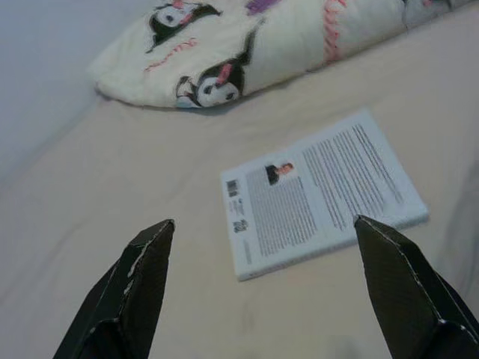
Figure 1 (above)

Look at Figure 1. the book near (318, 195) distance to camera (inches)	13.4
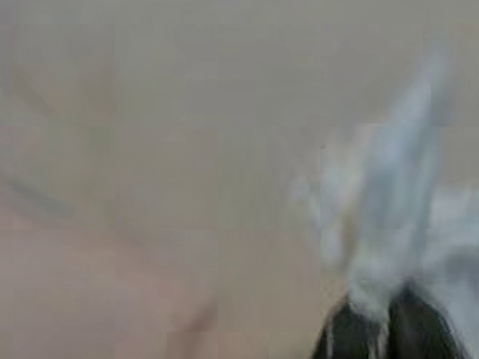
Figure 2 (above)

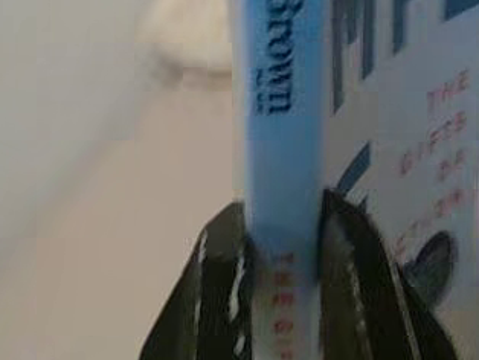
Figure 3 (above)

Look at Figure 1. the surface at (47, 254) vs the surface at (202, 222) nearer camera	surface at (202, 222)
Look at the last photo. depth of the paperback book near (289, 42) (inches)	3.2
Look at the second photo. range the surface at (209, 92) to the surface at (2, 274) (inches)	7.1
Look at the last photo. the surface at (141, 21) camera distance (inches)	32.7
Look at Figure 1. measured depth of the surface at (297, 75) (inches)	21.3
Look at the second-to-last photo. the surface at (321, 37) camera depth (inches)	14.8
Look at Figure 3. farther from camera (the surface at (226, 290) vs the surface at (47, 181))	surface at (47, 181)
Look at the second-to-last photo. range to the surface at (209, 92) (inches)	14.7
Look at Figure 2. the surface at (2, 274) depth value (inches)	8.8
